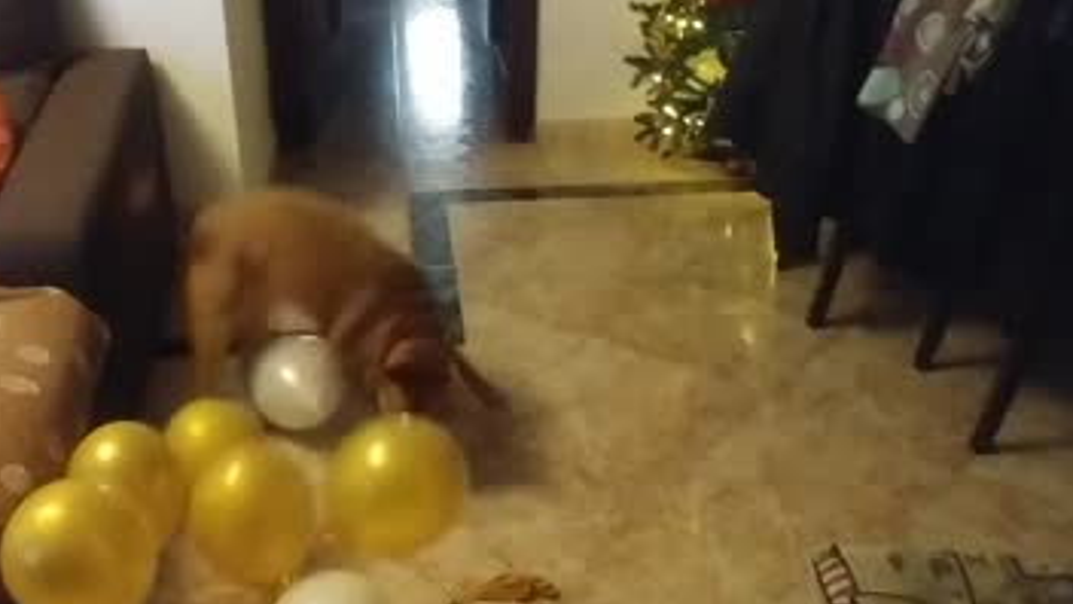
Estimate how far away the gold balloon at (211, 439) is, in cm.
191.7
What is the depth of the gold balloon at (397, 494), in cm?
177.6
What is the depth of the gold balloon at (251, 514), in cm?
175.1
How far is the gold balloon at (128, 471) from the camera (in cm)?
173.5
